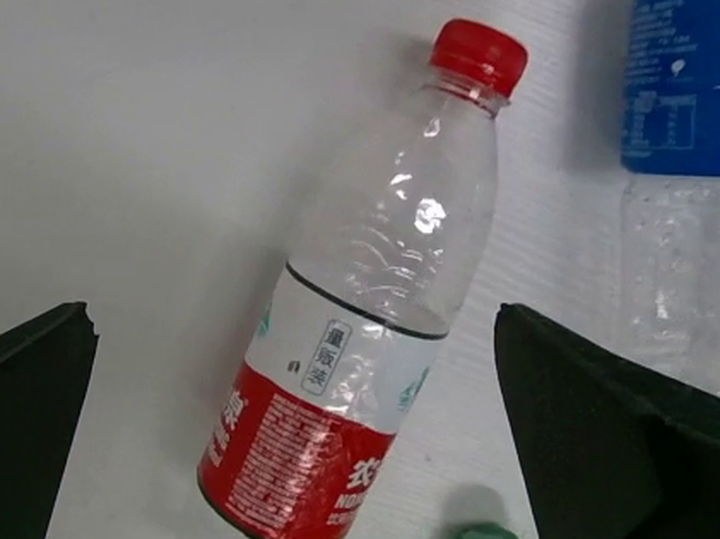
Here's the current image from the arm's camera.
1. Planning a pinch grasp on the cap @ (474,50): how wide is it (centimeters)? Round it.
roughly 2 cm
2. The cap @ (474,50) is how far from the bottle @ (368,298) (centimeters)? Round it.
roughly 9 cm
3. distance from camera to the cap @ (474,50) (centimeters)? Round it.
roughly 22 cm
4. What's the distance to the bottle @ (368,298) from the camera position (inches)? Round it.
roughly 9 in
